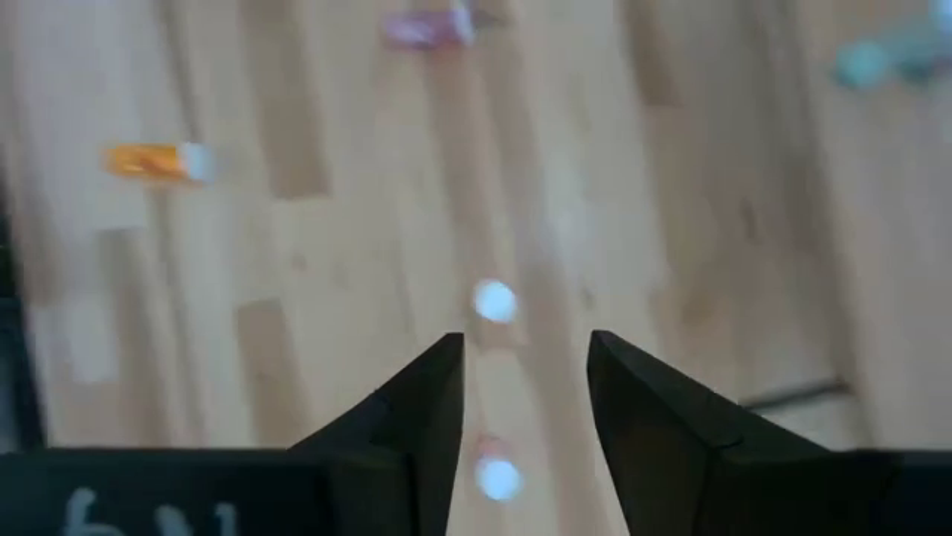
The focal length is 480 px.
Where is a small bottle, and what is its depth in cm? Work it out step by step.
Pixel: (156, 163)
Edges: (104, 163), (211, 163)
Size in pixels = 211 - 104 = 107 px
True size ≈ 7.6 cm
Distance from the camera = focal length · true size / size in pixels = 480 · 7.6 / 107 = 34.1 cm
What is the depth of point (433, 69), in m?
0.39
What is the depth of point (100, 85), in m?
0.36
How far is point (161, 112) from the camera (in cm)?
36.1
